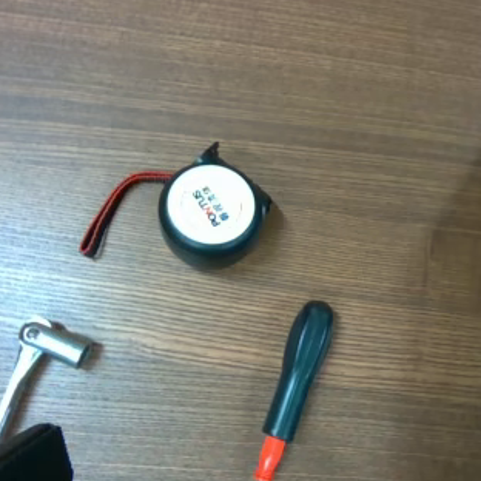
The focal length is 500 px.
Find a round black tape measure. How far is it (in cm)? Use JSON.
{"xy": [213, 207], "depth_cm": 25.6}
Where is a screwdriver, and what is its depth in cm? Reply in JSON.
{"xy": [310, 336], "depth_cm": 26.8}
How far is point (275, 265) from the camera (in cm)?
29.3
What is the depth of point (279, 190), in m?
0.303
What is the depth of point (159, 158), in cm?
29.7
